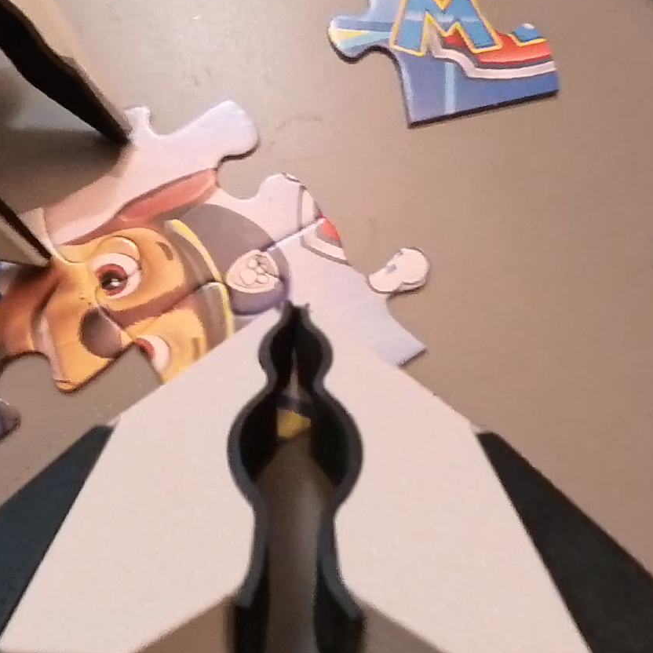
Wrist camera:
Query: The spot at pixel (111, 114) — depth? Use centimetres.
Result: 16.0 centimetres.
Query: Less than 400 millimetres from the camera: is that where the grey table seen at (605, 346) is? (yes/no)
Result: Yes.
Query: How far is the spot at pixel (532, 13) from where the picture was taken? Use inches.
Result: 7.5 inches.
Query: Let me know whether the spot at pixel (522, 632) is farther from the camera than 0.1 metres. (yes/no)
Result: No.
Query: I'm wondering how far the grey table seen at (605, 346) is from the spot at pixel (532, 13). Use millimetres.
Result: 99 millimetres.
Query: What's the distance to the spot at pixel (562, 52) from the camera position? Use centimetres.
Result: 18.7 centimetres.
